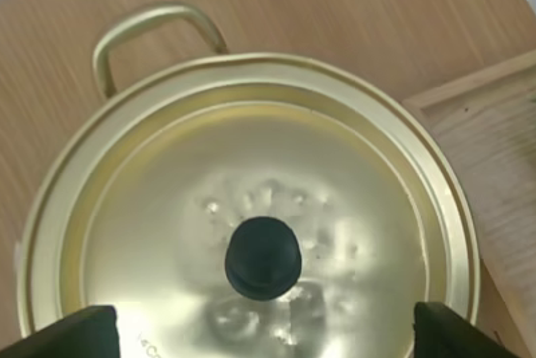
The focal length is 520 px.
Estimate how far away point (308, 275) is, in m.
0.194
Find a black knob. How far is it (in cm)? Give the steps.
Pixel: (263, 255)
Edges: (263, 217), (263, 299)
Apparent size = 299 - 217 = 82 px
True size ≈ 2.8 cm
Distance = focal length * true size / apparent size = 520 * 2.8 / 82 = 17.8 cm
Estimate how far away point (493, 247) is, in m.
0.279
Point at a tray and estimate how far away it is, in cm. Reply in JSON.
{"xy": [516, 166], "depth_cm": 29.3}
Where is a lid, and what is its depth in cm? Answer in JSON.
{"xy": [227, 274], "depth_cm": 18.3}
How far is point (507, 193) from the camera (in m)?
0.288
